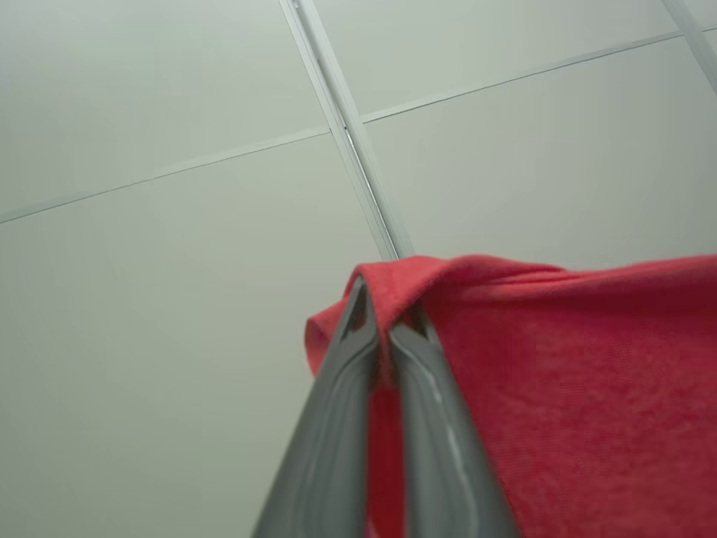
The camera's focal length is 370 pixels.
farther from camera: the spot at pixel 662,99 than the spot at pixel 247,345?

Yes

Which is nearer to us in this shot, the spot at pixel 214,158 or the spot at pixel 144,468?

The spot at pixel 144,468

distance camera the spot at pixel 45,292
(Unit: cm)

73.4 cm

How much distance separates the camera from the spot at pixel 112,484? (Unit: cm)

67.3 cm

For this image, is the spot at pixel 325,169 less than 120 cm away from the camera?

Yes

Taking depth into account, what's the distance between the spot at pixel 325,169 and the spot at pixel 214,158? (Unit: cm)

23.3 cm

